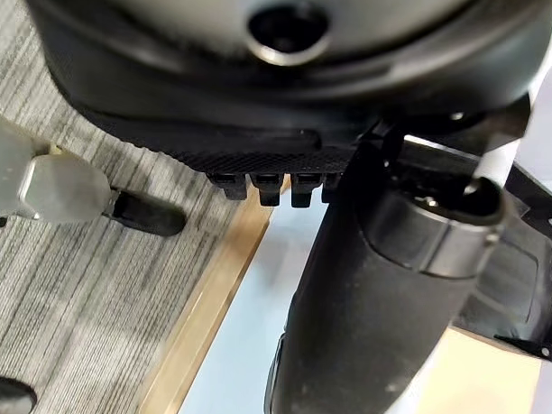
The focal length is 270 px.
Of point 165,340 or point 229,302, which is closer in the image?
point 229,302

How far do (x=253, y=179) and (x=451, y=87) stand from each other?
0.11m

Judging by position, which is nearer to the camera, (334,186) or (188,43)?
(188,43)

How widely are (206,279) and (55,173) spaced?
31.3 cm

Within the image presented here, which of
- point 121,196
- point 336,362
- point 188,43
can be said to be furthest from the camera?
point 121,196

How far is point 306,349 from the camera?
74 millimetres

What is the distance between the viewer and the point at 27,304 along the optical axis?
1.555ft

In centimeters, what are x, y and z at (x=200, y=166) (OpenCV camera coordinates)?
(-2.8, -1.5, 10.3)

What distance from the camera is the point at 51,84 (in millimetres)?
473

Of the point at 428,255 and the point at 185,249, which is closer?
the point at 428,255

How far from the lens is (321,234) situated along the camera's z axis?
0.07 m

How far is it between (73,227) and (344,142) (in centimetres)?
56.1

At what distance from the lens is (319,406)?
0.08 meters

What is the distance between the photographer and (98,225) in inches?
19.48

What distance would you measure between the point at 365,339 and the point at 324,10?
67 mm

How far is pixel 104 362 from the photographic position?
505 mm

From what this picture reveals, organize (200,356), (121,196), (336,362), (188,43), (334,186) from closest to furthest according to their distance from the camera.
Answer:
(188,43) < (336,362) < (334,186) < (200,356) < (121,196)

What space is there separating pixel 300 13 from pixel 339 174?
0.299ft

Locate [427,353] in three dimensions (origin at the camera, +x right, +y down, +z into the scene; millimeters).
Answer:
(37, 35, 63)

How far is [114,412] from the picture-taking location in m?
0.51

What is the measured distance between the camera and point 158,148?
0.07 meters

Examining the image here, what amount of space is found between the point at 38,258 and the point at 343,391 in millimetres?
582

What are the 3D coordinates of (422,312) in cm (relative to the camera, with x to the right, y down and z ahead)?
(3.2, 2.3, 5.8)
